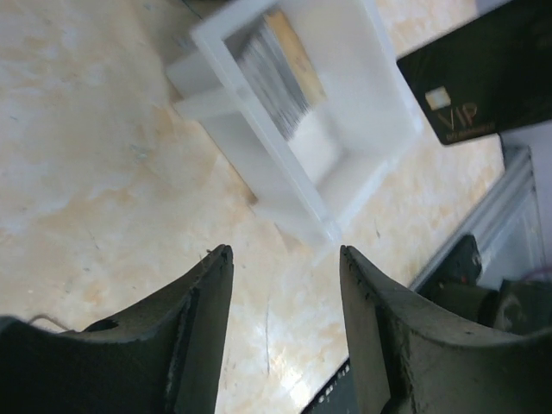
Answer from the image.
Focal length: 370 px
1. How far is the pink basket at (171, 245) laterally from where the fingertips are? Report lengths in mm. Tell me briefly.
The camera can't see the pink basket from here.
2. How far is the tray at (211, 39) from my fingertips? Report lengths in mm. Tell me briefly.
Right now, the tray at (211, 39) is 103 mm from the gripper tips.
